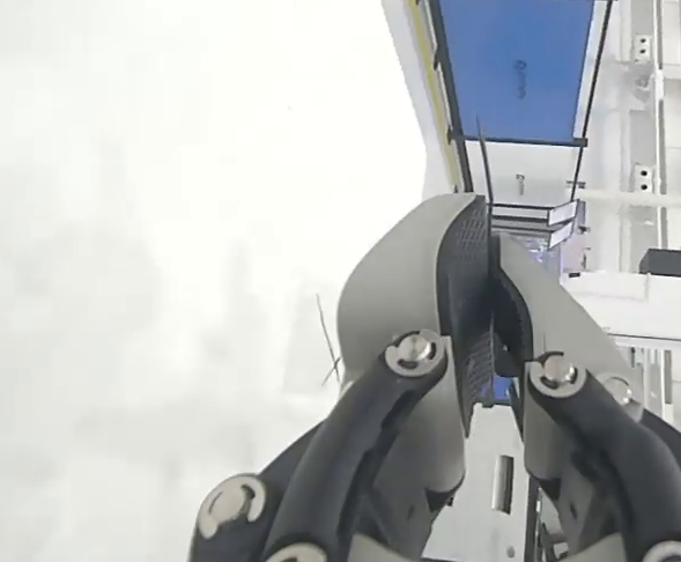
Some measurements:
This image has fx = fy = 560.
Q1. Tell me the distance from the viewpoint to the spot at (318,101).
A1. about 44.6 cm

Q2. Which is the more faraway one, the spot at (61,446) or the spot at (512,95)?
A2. the spot at (512,95)

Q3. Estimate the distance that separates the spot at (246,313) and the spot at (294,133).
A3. about 13.9 cm

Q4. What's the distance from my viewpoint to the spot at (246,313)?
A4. about 38.6 cm

